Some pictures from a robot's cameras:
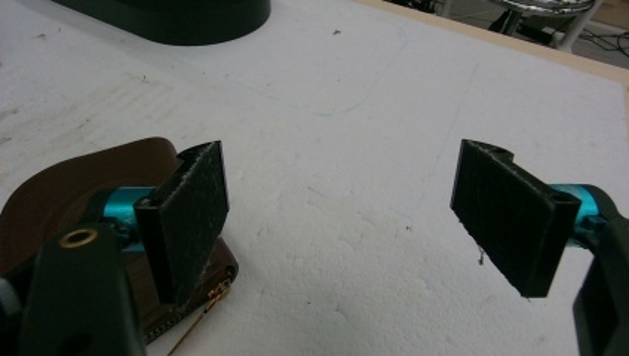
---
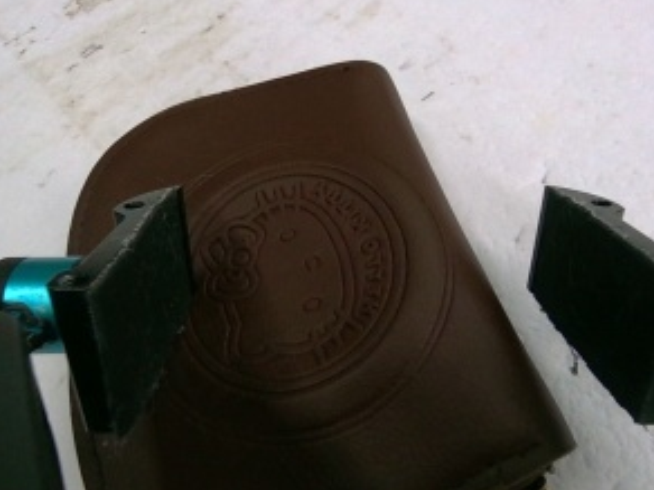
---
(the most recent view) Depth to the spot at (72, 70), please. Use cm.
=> 17.8 cm
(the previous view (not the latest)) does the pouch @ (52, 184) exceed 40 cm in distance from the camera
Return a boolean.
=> False
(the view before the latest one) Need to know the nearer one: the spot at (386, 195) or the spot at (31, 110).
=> The spot at (386, 195)
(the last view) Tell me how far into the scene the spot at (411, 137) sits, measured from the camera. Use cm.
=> 11.0 cm
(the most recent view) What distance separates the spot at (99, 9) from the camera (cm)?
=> 19.3 cm
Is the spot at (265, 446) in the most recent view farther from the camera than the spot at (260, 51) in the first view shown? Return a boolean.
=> False
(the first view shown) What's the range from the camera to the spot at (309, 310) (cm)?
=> 15.5 cm
